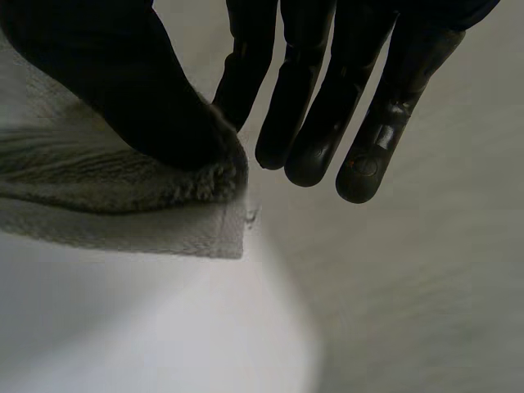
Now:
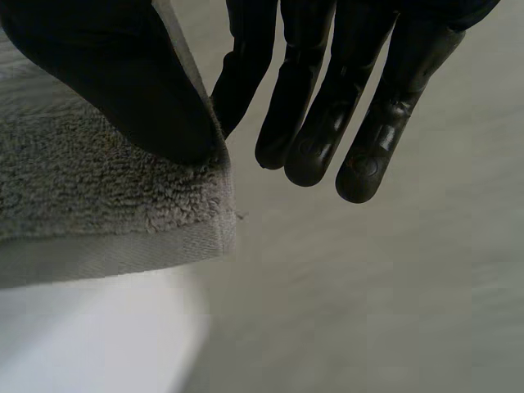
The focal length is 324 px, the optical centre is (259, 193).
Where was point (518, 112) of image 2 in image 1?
out of view
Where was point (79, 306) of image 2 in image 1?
[181, 359]
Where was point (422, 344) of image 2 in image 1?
out of view
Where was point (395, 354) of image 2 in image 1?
out of view
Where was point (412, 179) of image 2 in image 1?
[508, 197]
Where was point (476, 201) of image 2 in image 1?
out of view
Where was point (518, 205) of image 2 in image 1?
out of view
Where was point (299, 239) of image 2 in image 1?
[383, 270]
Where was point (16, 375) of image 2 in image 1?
out of view
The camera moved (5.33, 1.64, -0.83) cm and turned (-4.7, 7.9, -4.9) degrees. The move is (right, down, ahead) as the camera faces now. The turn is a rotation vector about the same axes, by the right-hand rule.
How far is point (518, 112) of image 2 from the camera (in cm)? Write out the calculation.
Same point in image 1: out of view, so can't triangulate
Depth by eye ≈ 50.8 cm
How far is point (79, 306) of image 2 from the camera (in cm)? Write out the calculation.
Same point in image 1: (181, 359)
Lens distortion: small
Without the rotation = (181, 359) rotated by (4.7, -7.9, 4.9) degrees = (123, 324)
Shift in x = 123 - 79 = 44 px
Pixels from centre = 123 - 259 = -136 px
Depth = (focal length × move right - pixels from centre × move ahead) / shift = (324 × 5.33 - (-136) × (-0.83)) / 44 = (1726.92 - 112.88) / 44 = 1614.04 / 44 = 36.7 cm
